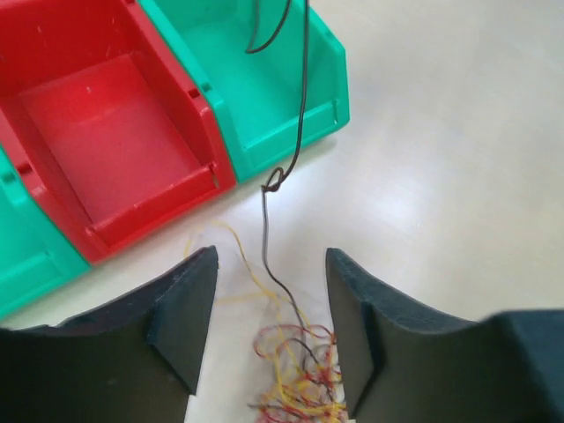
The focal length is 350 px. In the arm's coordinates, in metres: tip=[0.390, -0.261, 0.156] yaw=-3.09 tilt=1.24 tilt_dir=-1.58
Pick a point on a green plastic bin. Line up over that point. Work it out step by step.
Green plastic bin: pixel (251, 90)
Spot straight below the gripper: (248, 293)
Offset right in the image ≈ -0.003 m
Offset up in the image ≈ 0.191 m
Image right, in the arm's axes = (cos(yaw), sin(yaw)) = (cos(-3.09), sin(-3.09)) = (-0.999, -0.052)
Image up, in the arm's axes = (-sin(yaw), cos(yaw)) = (0.052, -0.999)
Move = offset right × image right + offset up × image up = -0.003 × (-0.999, -0.052) + 0.191 × (0.052, -0.999) = (0.013, -0.191) m
New position = tip + move = (0.390, -0.261) + (0.013, -0.191) = (0.403, -0.452) m
Length of the move = √(0.013² + (-0.191)²) = 0.191 m
Already lined up (within 0.02 m)? 0.191 ≥ 0.02, so no
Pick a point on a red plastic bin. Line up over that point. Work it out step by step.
Red plastic bin: pixel (110, 136)
Spot straight below the gripper: (248, 293)
Offset right in the image ≈ -0.123 m
Offset up in the image ≈ 0.128 m
Image right, in the arm's axes = (cos(yaw), sin(yaw)) = (cos(-3.09), sin(-3.09)) = (-0.999, -0.052)
Image up, in the arm's axes = (-sin(yaw), cos(yaw)) = (0.052, -0.999)
Move = offset right × image right + offset up × image up = -0.123 × (-0.999, -0.052) + 0.128 × (0.052, -0.999) = (0.130, -0.121) m
New position = tip + move = (0.390, -0.261) + (0.130, -0.121) = (0.520, -0.382) m
Length of the move = √(0.130² + (-0.121)²) = 0.178 m
Already lined up (within 0.02 m)? 0.178 ≥ 0.02, so no
